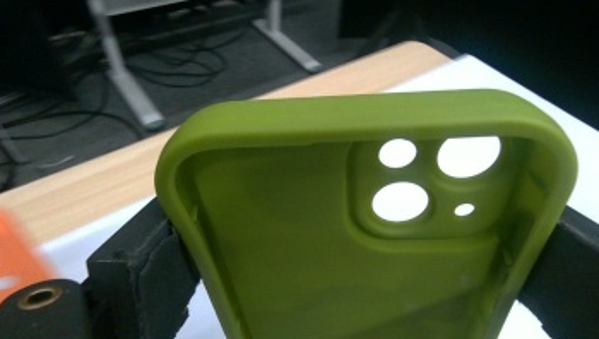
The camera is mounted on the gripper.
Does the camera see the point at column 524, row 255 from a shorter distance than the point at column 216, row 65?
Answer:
Yes
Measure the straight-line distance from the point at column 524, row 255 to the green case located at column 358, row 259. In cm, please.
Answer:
3.5 cm
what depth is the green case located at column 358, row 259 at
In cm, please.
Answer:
8.6 cm
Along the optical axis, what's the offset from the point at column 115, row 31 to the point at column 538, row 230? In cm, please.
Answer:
-169.8 cm
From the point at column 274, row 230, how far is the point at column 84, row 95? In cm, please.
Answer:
163.9 cm
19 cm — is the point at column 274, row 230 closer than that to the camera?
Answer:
Yes
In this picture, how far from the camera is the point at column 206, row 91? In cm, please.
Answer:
153.3 cm
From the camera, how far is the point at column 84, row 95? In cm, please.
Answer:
147.2 cm
